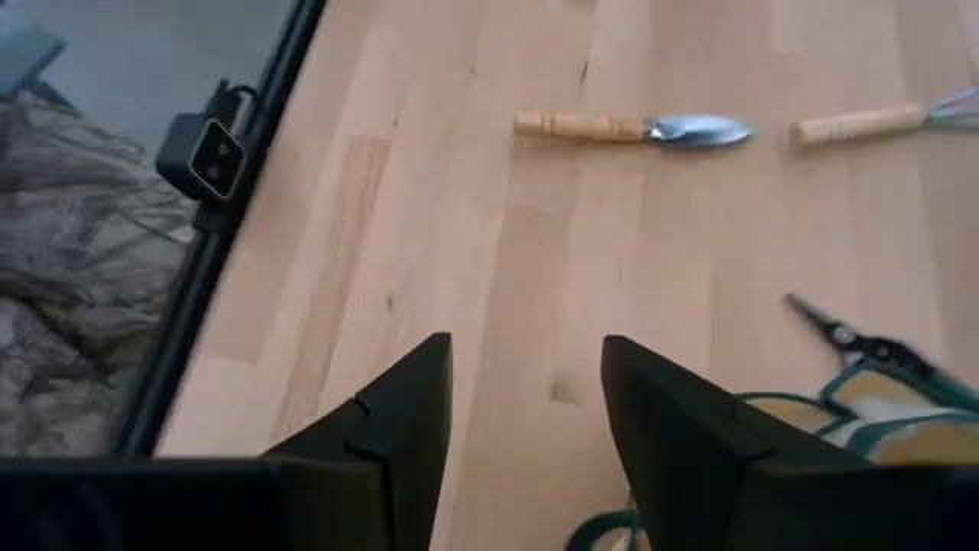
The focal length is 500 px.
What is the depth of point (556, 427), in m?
0.293
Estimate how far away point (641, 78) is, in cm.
38.0
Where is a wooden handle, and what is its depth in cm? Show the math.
Pixel: (898, 120)
Edges: (790, 135), (926, 115)
Apparent span = sqrt((926 - 790)^2 + (135 - 115)^2) = 137 px
Real span: about 9.7 cm
Depth = focal length * real span / apparent span = 500 * 9.7 / 137 = 35.4 cm
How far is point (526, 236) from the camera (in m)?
0.338
